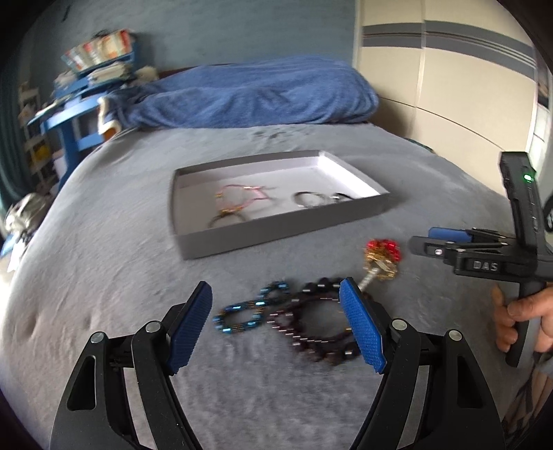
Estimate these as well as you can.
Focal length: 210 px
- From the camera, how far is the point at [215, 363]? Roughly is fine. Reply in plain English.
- Roughly 13 centimeters from the viewpoint.
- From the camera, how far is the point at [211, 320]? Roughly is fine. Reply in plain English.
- Roughly 16 centimeters from the viewpoint.
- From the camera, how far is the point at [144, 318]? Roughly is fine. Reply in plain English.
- Roughly 15 centimeters from the viewpoint.
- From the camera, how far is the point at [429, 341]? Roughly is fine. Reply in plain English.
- Roughly 6 centimeters from the viewpoint.
